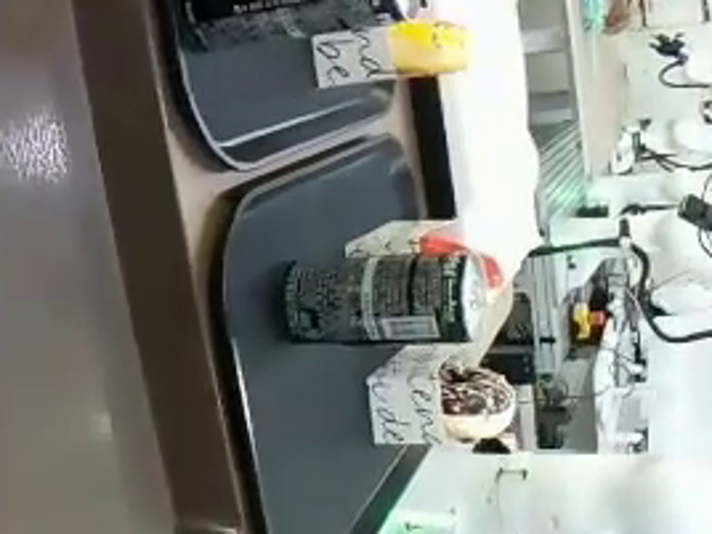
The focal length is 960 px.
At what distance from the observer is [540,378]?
265.5 cm

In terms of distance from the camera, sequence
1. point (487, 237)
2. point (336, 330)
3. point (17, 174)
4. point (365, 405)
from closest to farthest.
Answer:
point (17, 174) < point (336, 330) < point (365, 405) < point (487, 237)

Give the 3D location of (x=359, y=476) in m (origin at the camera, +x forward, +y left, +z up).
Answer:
(0.670, -0.003, -0.149)

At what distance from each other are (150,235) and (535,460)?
785mm

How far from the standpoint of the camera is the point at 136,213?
0.41 metres

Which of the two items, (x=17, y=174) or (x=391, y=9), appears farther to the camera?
(x=391, y=9)

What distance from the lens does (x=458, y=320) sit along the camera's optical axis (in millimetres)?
525

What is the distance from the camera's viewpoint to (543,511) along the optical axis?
3.491 ft

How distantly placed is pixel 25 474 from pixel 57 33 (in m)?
0.18

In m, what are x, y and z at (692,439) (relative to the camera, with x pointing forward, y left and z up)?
(2.571, -0.954, -0.479)

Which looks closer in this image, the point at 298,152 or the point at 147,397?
the point at 147,397

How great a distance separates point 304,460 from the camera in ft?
1.90

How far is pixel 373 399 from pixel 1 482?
0.40 metres

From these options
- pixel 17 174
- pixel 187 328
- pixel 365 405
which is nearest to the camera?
pixel 17 174

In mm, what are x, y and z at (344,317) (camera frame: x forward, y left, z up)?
(547, 7, -29)

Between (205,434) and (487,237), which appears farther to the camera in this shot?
(487,237)

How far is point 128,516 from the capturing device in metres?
0.40

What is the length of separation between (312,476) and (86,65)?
309 millimetres

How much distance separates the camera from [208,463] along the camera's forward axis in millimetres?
439

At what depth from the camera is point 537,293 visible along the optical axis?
2.63 m

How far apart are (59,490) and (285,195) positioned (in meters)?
0.26

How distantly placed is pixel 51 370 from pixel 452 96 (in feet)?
1.75

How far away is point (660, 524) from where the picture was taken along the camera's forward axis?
1.02m
